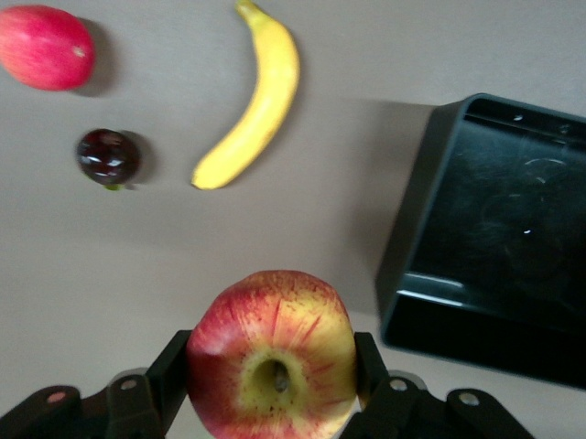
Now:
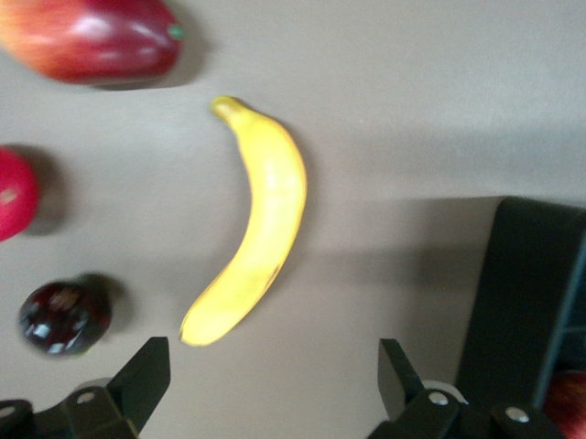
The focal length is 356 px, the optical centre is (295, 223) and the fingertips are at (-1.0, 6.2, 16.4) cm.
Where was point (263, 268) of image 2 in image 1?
[260, 133]
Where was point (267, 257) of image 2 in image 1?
[264, 125]
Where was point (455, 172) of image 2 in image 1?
[405, 83]
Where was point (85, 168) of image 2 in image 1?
[130, 45]
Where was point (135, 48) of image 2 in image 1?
out of view
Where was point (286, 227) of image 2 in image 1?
[279, 105]
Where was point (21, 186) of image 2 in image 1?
[86, 48]
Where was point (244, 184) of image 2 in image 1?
[252, 72]
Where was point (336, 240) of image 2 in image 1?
[313, 123]
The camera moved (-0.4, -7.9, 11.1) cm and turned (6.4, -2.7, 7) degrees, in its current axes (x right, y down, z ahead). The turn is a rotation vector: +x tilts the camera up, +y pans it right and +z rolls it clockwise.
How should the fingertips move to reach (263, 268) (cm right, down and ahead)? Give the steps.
Same point in image 1: (260, 133)
Lens distortion: small
Corrected for the turn = (260, 133) rotated by (-6.4, 2.7, -7) degrees = (269, 178)
Shift in y = 178 - 268 = -90 px
Pixels from centre = 178 - 223 = -45 px
Depth = (focal length × move down - pixels from centre × move ahead) / shift = (356 × (-7.9) - (-45) × 11.1) / (-90) = (-2812.4 - (-499.5)) / (-90) = -2312.9 / (-90) = 25.7 cm
Right of the camera = (x - centre x) × depth / focal length = (263 - 295) × 25.7 / 356 = -2.3 cm
Down from the camera = (y - centre y) × depth / focal length = (268 - 223) × 25.7 / 356 = 3.2 cm
From the fingertips = (right, down, depth) - fingertips = (-2.3, 3.2, 25.7) - (-1.0, 6.2, 16.4) = (-1.3, -3.0, 9.3) cm
Would the fingertips close on that exact spot? no
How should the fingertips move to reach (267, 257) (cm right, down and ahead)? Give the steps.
Same point in image 1: (264, 125)
Lens distortion: small
Corrected for the turn = (264, 125) rotated by (-6.4, 2.7, -7) degrees = (272, 170)
Shift in y = 170 - 257 = -87 px
Pixels from centre = 170 - 223 = -53 px
Depth = (focal length × move down - pixels from centre × move ahead) / shift = (356 × (-7.9) - (-53) × 11.1) / (-87) = (-2812.4 - (-588.3)) / (-87) = -2224.1 / (-87) = 25.6 cm
Right of the camera = (x - centre x) × depth / focal length = (267 - 295) × 25.6 / 356 = -2.0 cm
Down from the camera = (y - centre y) × depth / focal length = (257 - 223) × 25.6 / 356 = 2.4 cm
From the fingertips = (right, down, depth) - fingertips = (-2.0, 2.4, 25.6) - (-1.0, 6.2, 16.4) = (-1.0, -3.8, 9.2) cm
Would the fingertips close on that exact spot? no
